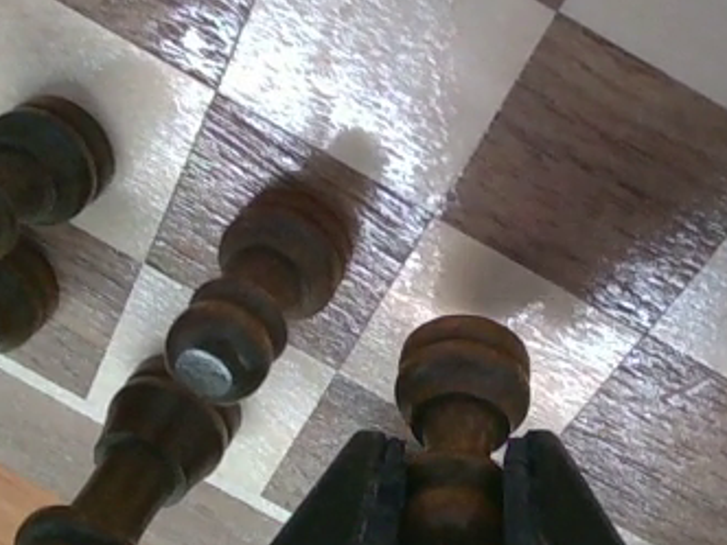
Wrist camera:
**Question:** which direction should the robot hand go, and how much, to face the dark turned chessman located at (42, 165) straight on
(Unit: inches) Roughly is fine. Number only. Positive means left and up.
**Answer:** [2, 1]

